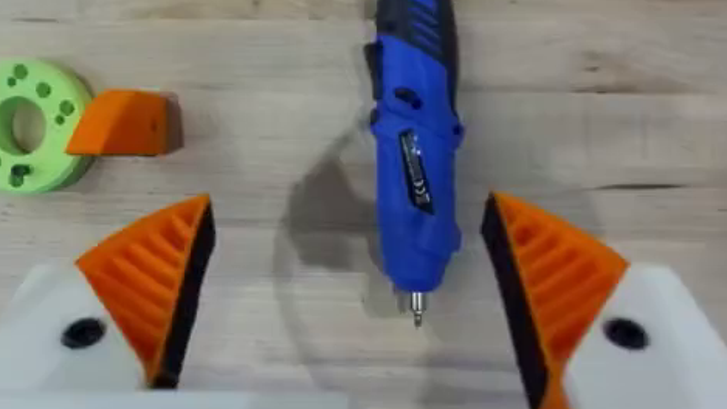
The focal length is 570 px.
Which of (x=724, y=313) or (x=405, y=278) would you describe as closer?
(x=405, y=278)

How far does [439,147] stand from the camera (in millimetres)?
327

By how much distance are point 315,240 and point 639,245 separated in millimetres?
206

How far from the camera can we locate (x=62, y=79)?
0.349 m

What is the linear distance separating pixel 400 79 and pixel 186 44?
0.147m

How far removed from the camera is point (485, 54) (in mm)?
359

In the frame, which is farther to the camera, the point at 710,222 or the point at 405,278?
the point at 710,222

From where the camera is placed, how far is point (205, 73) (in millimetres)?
366

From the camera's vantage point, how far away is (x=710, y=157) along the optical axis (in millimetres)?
361

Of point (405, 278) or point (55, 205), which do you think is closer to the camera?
point (405, 278)

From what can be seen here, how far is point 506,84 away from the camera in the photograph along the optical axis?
360 millimetres

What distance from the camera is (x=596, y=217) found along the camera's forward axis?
36.6 centimetres

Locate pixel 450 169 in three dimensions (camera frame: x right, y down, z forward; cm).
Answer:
(5.0, -2.1, 33.2)

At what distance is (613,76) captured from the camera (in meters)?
0.358

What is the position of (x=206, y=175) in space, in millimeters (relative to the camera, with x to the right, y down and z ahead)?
(-104, -19, 371)

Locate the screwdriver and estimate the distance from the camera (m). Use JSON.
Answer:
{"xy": [411, 129], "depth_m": 0.323}

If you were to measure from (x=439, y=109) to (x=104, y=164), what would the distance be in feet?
0.734

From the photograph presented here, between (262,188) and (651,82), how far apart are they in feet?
0.835
